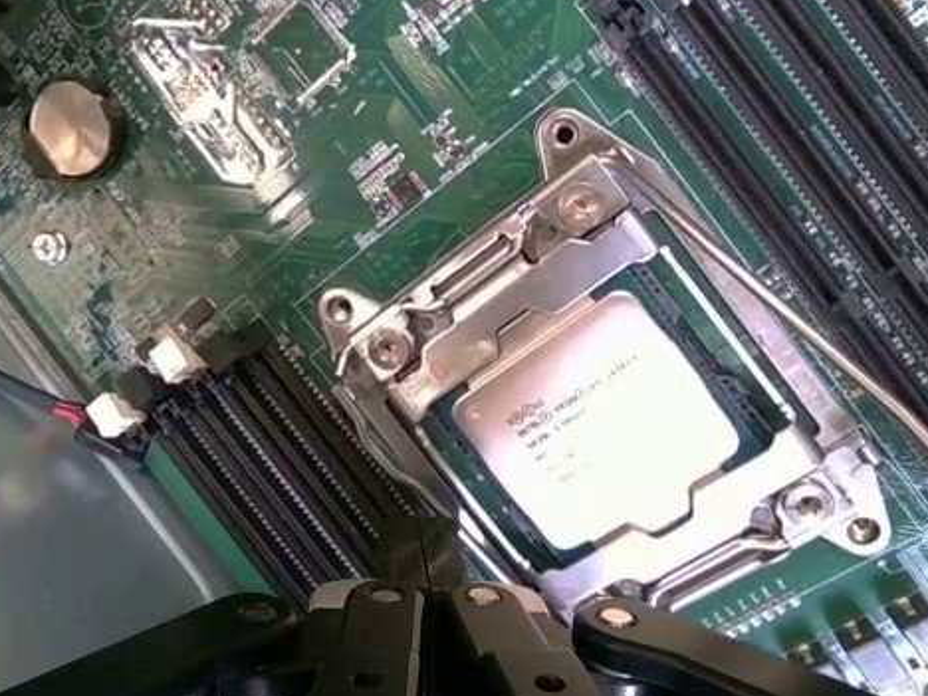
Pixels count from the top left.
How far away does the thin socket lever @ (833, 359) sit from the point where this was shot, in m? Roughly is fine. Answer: 0.14 m
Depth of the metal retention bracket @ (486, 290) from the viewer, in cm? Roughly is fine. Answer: 15 cm
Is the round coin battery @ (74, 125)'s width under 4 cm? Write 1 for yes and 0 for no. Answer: 1
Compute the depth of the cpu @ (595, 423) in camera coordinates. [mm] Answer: 150 mm
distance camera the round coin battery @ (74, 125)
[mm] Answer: 168 mm
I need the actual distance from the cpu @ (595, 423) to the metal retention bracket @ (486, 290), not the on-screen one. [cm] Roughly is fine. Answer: 3 cm
